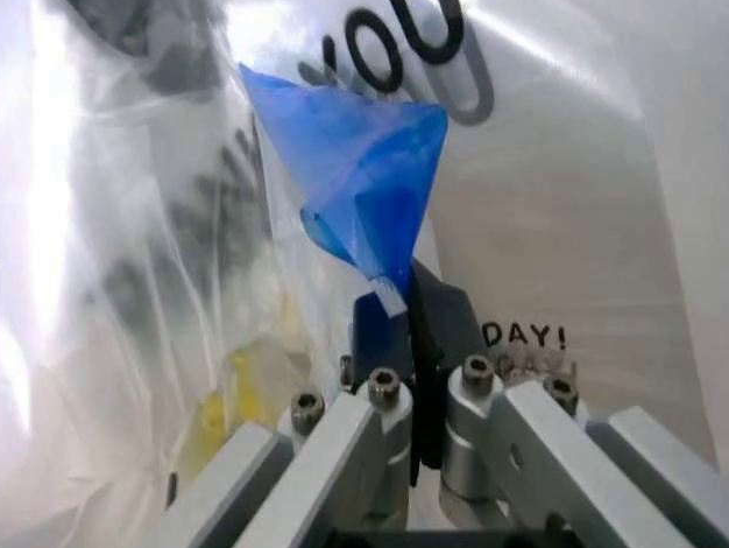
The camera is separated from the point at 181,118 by 0.197 metres.
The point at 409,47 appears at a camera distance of 0.142 metres.
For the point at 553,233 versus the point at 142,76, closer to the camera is the point at 553,233.
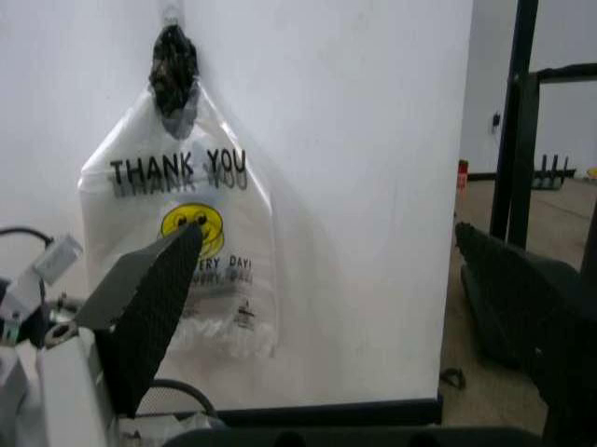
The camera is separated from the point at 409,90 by 0.530 metres.
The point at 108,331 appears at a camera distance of 0.068 metres.
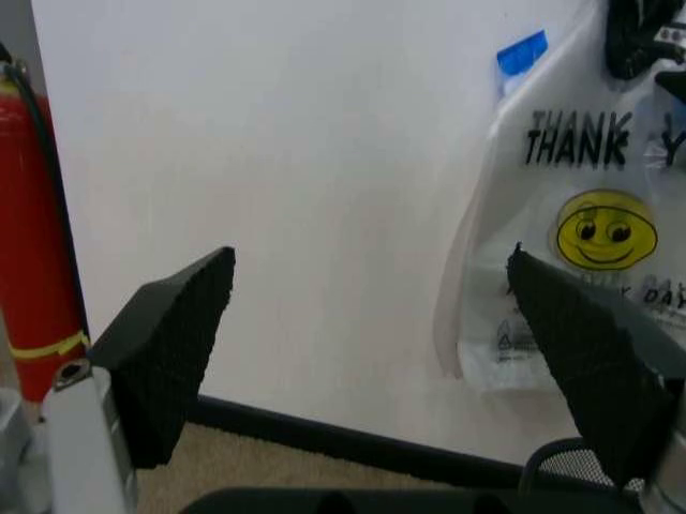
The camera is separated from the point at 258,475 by 0.573 metres.
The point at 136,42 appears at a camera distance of 0.482 metres.
